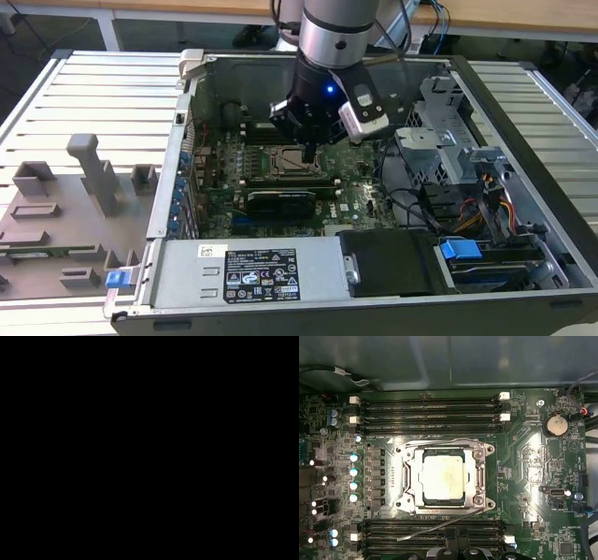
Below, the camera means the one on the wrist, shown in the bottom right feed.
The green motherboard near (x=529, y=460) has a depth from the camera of 215 mm.
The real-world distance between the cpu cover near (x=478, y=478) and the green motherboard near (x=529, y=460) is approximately 55 mm.
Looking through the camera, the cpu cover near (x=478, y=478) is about 209 mm away.
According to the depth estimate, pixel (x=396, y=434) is 219 mm from the camera.
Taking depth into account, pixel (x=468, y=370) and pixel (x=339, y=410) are 141 mm apart.
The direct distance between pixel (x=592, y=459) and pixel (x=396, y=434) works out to 208 mm.
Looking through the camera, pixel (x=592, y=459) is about 227 mm away.
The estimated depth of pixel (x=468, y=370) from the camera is 186 mm.
